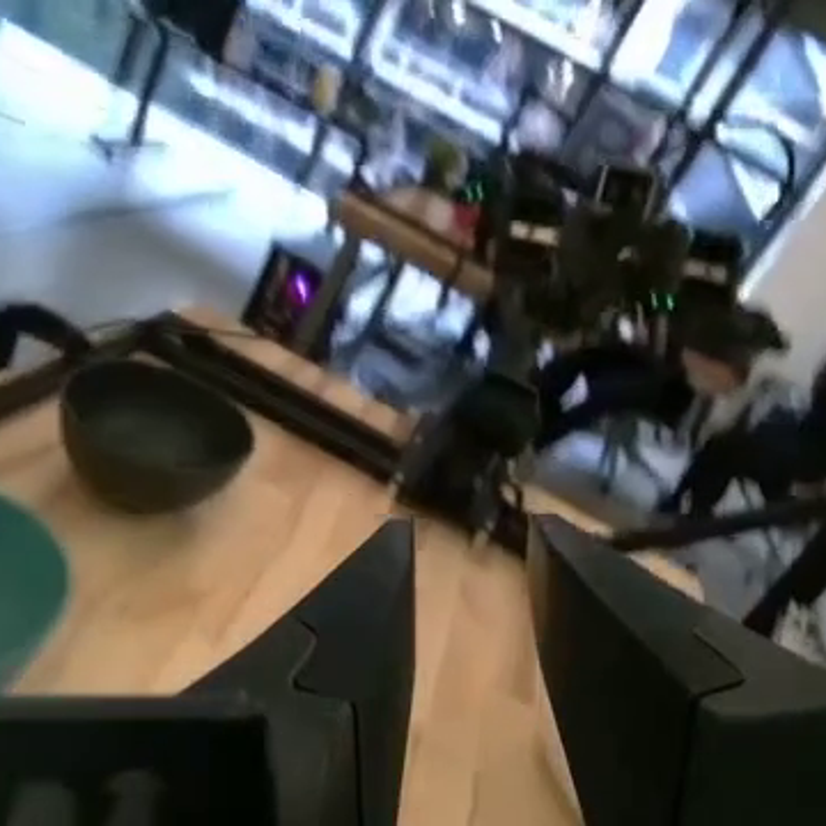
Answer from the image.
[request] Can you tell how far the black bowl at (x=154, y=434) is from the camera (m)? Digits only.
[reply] 0.633
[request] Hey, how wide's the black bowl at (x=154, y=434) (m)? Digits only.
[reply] 0.140
